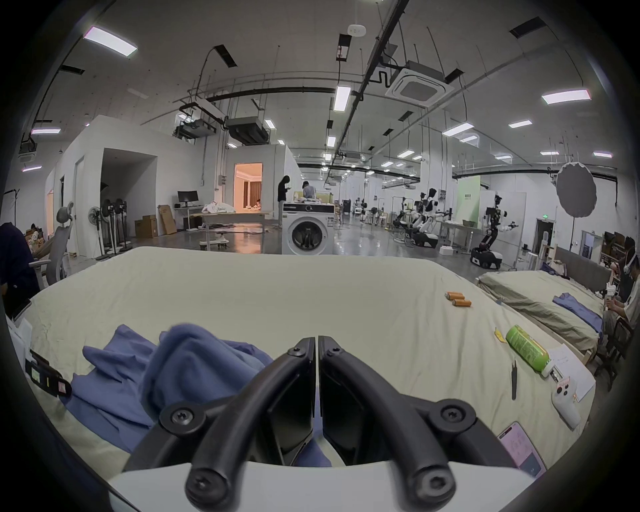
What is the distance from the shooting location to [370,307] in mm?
519

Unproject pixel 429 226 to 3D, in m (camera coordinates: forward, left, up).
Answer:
(4.803, -3.119, 0.857)

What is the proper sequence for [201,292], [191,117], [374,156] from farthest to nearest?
[374,156] > [191,117] > [201,292]

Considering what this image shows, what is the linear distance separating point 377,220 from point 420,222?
299.9cm

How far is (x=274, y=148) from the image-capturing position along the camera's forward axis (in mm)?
6221

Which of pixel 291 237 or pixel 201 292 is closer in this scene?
pixel 201 292

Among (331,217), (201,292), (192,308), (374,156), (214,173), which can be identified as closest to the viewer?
(192,308)

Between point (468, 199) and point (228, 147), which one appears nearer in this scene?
point (468, 199)

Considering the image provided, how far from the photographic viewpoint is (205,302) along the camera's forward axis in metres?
0.473

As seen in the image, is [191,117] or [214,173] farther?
[214,173]

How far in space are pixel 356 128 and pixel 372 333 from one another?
1004.5 cm

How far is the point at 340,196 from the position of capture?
318.72 inches

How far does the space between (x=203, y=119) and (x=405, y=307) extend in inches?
272.71

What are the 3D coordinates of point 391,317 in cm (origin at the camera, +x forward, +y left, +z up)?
(46.7, -18.9, -16.3)

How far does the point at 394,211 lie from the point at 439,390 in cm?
842.6

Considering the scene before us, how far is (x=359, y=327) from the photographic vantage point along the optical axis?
0.427 metres

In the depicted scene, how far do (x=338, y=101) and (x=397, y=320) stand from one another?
16.011ft

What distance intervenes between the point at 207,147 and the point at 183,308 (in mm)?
7369

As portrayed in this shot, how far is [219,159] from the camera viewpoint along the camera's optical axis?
5727mm

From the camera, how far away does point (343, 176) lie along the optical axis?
7910mm

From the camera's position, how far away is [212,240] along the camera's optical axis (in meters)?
3.092

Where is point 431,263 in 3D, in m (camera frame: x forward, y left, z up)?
(0.999, -0.658, -0.042)

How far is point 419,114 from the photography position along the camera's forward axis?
574.1 cm
